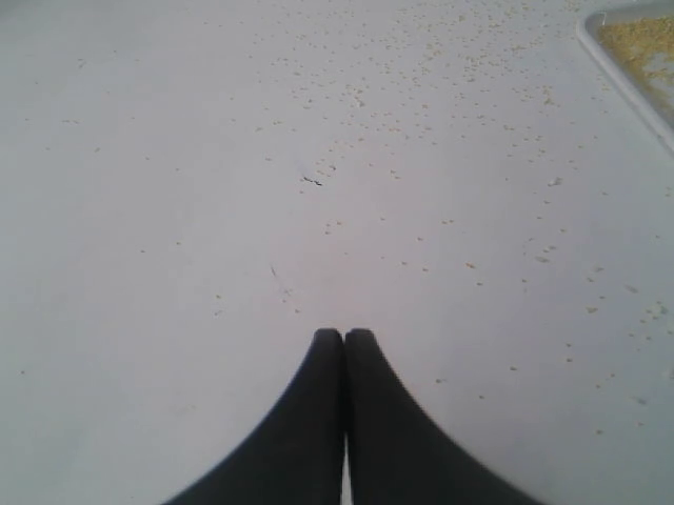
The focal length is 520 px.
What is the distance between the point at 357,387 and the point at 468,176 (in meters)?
0.239

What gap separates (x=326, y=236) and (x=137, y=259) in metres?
0.108

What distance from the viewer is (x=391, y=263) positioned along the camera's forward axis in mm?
273

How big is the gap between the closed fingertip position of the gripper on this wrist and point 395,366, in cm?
12.3

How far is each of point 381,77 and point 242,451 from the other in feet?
1.136

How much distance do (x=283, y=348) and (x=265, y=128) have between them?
0.170 meters

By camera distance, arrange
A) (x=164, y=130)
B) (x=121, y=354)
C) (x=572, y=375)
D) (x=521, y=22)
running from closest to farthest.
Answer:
1. (x=572, y=375)
2. (x=121, y=354)
3. (x=164, y=130)
4. (x=521, y=22)

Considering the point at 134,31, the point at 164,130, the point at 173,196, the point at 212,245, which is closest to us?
the point at 212,245

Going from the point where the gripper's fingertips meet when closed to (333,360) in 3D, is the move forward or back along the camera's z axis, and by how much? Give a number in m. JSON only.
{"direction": "back", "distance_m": 0.021}

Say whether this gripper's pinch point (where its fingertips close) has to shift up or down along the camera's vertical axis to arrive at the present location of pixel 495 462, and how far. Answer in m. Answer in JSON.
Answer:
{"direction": "down", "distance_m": 0.060}

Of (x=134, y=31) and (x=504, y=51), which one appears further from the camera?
(x=134, y=31)

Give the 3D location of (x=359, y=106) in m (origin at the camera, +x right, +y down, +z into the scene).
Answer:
(0.017, -0.086, 0.364)

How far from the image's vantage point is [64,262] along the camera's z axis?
29.8 cm

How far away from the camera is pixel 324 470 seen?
2.61 inches

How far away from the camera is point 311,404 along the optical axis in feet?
0.275

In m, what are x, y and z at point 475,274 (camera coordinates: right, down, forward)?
(0.071, 0.023, 0.263)

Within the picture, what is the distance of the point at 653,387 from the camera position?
218 mm

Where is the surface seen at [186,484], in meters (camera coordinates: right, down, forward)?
(-0.061, 0.105, 0.215)

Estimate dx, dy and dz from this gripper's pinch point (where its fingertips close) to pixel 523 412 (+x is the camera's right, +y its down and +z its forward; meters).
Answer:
(0.077, 0.045, 0.098)

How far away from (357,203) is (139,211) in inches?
5.26

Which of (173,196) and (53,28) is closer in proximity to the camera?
(173,196)

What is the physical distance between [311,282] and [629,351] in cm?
14.9

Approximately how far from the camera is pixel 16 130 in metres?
0.390

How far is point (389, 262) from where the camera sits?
273 millimetres

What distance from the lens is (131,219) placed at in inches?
12.41

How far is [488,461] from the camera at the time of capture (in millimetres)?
207

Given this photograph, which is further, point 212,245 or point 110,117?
point 110,117
